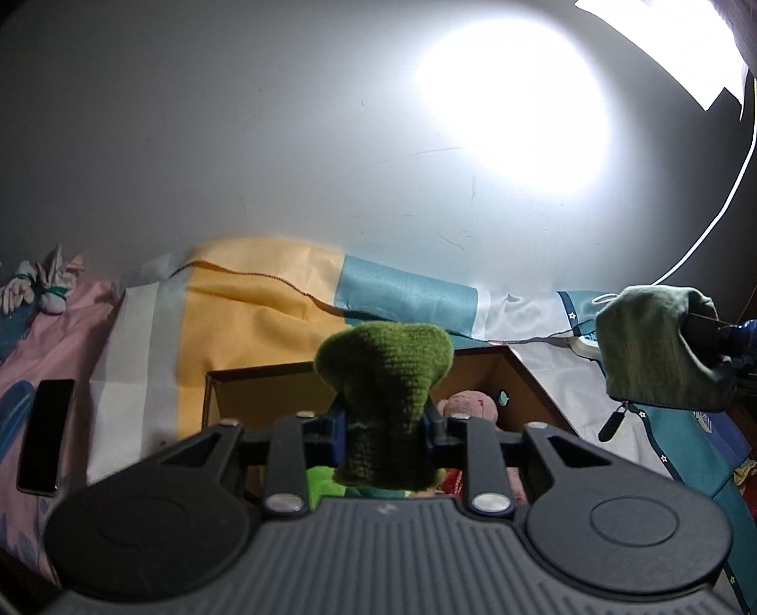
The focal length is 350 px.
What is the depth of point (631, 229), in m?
0.615
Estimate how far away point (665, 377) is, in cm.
16.1
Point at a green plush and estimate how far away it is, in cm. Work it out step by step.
Pixel: (384, 368)
Opposite edges: (376, 487), (386, 322)
Size in the image = sqrt((386 - 376)**2 + (487 - 322)**2) = 165 px
Physical size ~ 5.9 cm
Depth = focal length * physical size / size in the image = 350 * 5.9 / 165 = 12.5 cm
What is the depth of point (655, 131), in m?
0.488
